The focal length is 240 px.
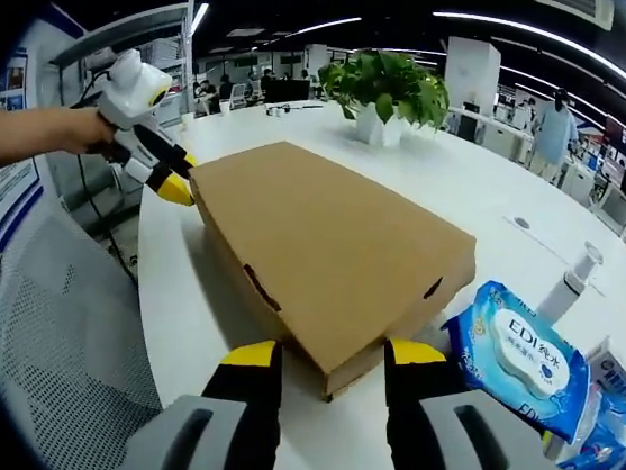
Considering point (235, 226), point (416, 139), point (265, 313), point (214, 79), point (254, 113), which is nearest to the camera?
point (265, 313)

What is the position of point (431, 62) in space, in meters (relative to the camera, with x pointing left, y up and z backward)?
(-2.818, 4.349, -4.185)

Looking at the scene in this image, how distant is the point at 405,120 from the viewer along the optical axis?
60.7cm

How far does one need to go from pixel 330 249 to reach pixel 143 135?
0.27 metres

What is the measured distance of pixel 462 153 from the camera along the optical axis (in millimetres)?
646

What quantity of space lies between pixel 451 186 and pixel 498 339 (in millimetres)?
389

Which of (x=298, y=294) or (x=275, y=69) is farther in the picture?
(x=275, y=69)

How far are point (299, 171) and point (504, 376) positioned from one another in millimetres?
262

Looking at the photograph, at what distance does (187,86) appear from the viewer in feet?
4.96

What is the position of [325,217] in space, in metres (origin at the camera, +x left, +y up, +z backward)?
(-0.009, 0.013, -0.173)

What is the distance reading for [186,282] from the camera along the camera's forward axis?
243 mm

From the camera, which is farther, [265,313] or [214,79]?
[214,79]

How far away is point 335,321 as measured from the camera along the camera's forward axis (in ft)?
0.35

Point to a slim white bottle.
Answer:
(562, 290)

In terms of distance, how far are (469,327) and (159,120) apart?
92.82 inches

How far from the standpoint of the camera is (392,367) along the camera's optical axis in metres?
0.08

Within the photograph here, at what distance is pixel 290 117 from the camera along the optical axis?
0.98 metres

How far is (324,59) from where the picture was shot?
5.25 metres
